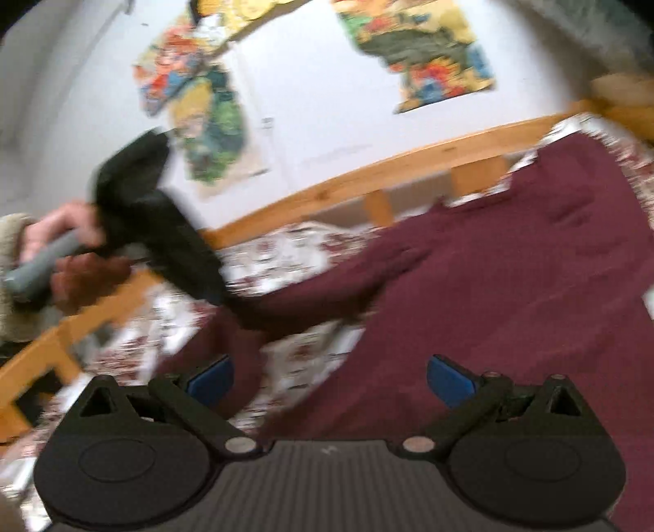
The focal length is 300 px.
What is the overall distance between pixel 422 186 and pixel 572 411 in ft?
1.937

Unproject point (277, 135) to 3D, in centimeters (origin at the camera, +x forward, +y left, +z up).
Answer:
(68.5, 13.5, 37.3)

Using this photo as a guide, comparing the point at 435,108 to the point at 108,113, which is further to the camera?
the point at 108,113

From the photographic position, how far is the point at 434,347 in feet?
0.989

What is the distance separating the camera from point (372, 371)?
310 millimetres

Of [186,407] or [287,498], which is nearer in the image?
[287,498]

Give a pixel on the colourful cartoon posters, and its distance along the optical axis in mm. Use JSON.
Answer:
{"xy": [425, 53], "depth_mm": 488}

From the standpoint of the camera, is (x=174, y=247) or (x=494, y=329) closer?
(x=174, y=247)

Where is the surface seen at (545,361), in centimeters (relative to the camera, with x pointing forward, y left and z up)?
(20.4, -18.2, -6.5)

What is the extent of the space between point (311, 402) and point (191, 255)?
0.660 ft

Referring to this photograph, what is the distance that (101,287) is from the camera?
0.189 m

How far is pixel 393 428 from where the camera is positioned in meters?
0.235

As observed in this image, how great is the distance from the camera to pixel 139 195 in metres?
0.186

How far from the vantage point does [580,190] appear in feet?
0.897

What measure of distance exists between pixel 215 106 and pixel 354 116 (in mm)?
404

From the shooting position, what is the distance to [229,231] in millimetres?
768

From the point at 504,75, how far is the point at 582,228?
0.431m

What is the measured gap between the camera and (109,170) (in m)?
0.179
